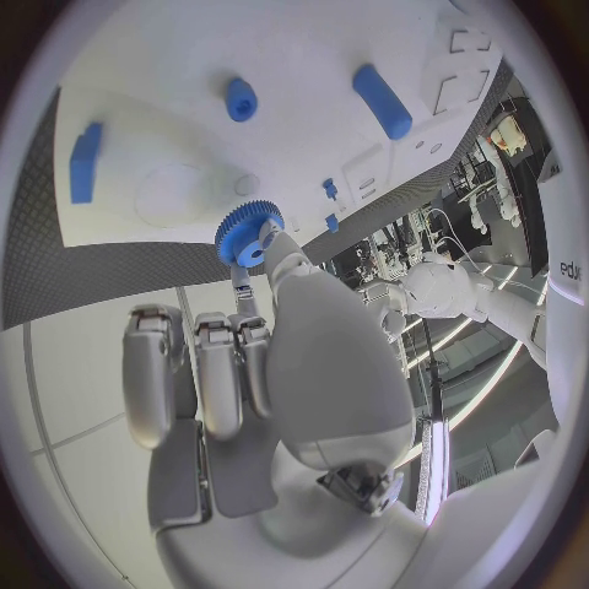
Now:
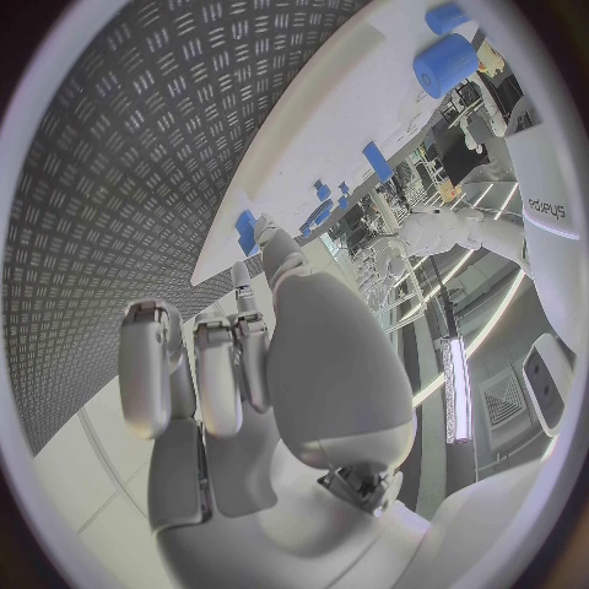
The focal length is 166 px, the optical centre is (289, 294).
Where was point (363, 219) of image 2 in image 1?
[359, 269]
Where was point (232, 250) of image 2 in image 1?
[125, 208]
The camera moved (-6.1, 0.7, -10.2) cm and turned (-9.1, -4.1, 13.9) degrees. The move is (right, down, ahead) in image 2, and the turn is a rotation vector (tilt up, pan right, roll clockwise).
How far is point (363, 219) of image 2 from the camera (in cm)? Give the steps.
Match in image 1: (359, 269)
Lens distortion: too large to triangulate
Depth ≈ 183.8 cm
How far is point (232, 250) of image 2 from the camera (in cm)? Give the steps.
Match in image 1: (125, 208)
Lens distortion: too large to triangulate
Depth ≈ 18.5 cm
